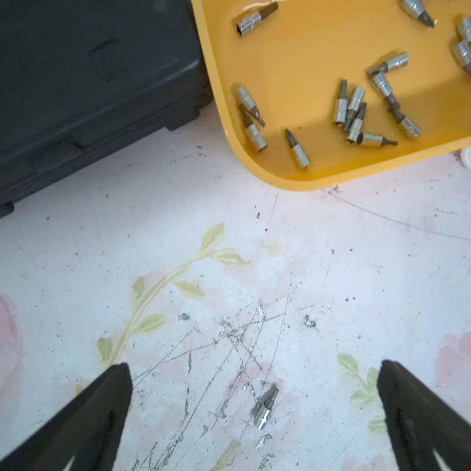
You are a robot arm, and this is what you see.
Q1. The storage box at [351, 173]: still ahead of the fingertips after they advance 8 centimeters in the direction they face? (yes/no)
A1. Yes

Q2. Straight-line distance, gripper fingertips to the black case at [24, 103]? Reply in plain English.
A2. Around 18.6 centimeters to the black case at [24, 103].

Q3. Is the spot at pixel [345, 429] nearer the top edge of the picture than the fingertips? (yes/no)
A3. No.

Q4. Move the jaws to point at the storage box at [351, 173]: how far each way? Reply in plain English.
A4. Correction is 6.0 centimeters right and 4.3 centimeters up.

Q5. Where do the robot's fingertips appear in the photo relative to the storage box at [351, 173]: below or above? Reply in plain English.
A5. The robot's fingertips appear below the storage box at [351, 173] in the photo.

